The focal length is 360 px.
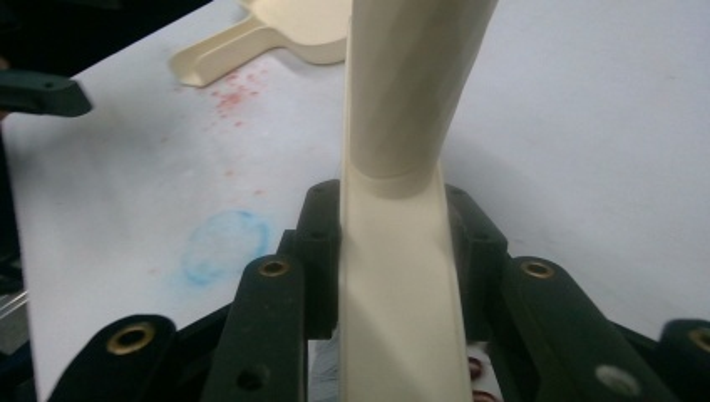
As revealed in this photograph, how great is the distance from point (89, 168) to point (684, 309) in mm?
342

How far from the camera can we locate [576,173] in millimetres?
172

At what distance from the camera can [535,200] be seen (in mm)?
168

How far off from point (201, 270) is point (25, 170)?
0.206 m

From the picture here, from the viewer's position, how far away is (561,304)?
2.47 inches

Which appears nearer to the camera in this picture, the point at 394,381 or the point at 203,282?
the point at 394,381

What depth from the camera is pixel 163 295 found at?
183 millimetres

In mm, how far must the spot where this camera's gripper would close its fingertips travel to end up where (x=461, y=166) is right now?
93

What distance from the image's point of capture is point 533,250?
15.4cm

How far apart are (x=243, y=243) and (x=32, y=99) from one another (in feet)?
0.391

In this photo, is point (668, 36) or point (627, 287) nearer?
point (627, 287)

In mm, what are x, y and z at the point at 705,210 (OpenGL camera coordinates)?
(145, -3, -149)

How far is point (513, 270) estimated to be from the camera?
0.073 meters

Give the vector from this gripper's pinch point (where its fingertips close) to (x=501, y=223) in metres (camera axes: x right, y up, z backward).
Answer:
(0.058, -0.002, -0.053)

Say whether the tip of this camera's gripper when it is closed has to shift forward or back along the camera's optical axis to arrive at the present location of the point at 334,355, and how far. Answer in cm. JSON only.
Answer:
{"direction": "forward", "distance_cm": 2.9}

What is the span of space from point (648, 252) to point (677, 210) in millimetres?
25

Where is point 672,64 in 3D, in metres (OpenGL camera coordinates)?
(0.175, 0.075, -0.198)

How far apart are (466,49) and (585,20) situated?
0.753 feet

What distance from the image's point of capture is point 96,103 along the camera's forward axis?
12.36 inches

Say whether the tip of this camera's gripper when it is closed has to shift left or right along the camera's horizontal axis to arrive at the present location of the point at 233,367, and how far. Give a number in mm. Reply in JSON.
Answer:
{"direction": "left", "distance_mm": 26}

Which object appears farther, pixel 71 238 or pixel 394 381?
pixel 71 238

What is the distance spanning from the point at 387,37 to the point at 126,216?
0.217 metres

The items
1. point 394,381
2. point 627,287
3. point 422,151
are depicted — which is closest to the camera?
point 394,381

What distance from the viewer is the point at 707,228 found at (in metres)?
0.145

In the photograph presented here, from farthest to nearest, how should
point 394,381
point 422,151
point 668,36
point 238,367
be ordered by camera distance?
point 668,36, point 422,151, point 394,381, point 238,367

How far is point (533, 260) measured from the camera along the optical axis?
0.249 ft

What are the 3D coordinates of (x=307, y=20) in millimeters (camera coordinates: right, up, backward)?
(-40, 157, -314)
